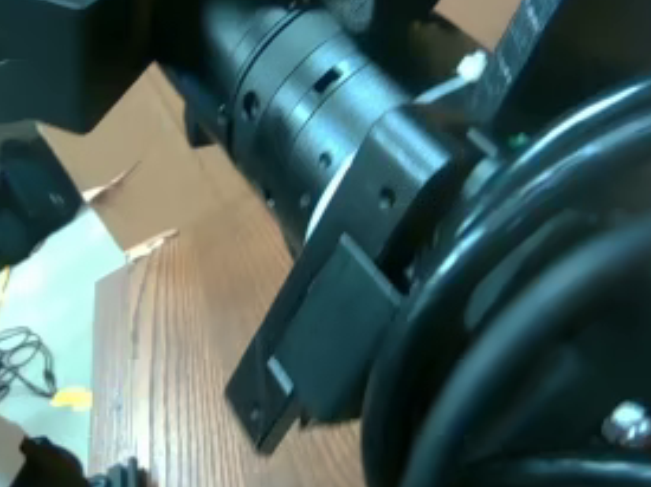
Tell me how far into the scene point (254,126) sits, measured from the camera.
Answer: Maybe 0.164 m.
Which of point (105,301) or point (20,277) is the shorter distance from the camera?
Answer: Looks like point (105,301).
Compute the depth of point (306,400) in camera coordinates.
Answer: About 0.121 m from the camera.
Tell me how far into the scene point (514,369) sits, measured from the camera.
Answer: 0.099 m.
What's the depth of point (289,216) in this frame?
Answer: It's about 0.160 m away.
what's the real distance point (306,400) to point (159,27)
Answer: roughly 0.112 m
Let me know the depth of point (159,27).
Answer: Somewhere near 0.191 m.
